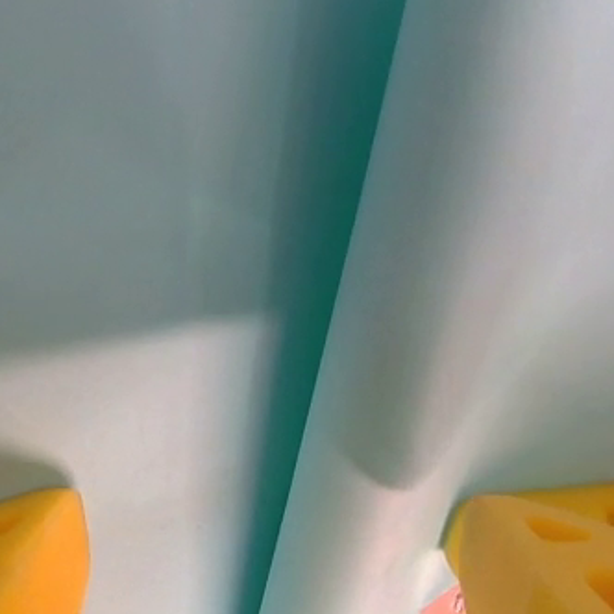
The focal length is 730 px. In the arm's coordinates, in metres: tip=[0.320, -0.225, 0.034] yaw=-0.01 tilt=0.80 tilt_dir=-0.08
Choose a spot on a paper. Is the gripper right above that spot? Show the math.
Paper: at (60, 145)
Where the gripper would land: (188, 458)
Offset right in the image ≈ -0.014 m
Offset up in the image ≈ 0.051 m
Image right, in the arm's axes = (cos(yaw), sin(yaw)) = (cos(-0.01), sin(-0.01)) = (1.000, -0.010)
Image up, in the arm's axes = (-sin(yaw), cos(yaw)) = (0.010, 1.000)
Move = offset right × image right + offset up × image up = -0.014 × (1.000, -0.010) + 0.051 × (0.010, 1.000) = (-0.013, 0.051) m
Goal = tip + move = (0.320, -0.225) + (-0.013, 0.051) = (0.307, -0.174) m
Length of the move = √((-0.013)² + 0.051²) = 0.053 m
Lined up (within 0.02 m)? 0.053 ≥ 0.02, so no
